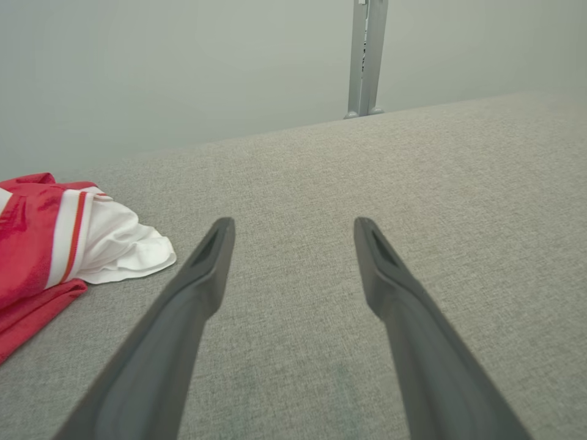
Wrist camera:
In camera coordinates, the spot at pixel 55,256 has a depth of 6.8 inches.
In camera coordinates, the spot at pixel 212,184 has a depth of 11.2 inches.
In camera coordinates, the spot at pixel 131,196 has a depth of 11.0 inches.
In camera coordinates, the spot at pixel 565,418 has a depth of 5.4 inches.
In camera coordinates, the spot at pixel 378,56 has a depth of 26.2 inches.
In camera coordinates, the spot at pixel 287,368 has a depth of 6.2 inches.
